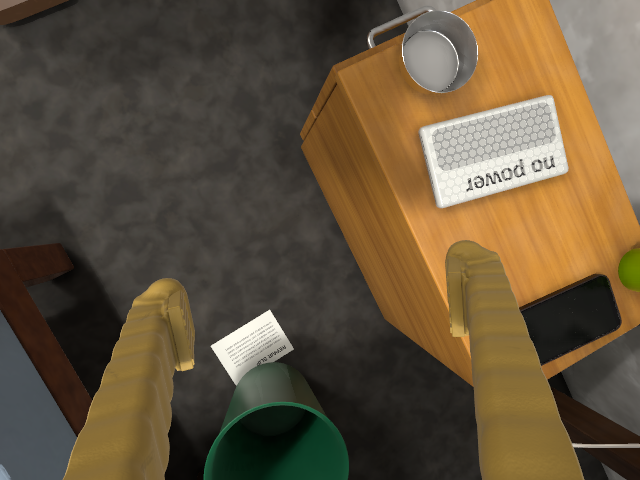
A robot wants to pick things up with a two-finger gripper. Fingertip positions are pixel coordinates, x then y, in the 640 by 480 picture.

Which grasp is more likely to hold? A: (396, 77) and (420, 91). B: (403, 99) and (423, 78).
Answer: B

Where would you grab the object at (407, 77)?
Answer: [[399, 94], [418, 75]]

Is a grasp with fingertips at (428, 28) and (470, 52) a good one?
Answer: No

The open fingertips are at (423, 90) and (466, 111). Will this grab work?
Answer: No

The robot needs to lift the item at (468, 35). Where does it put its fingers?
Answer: [[438, 50], [476, 29]]

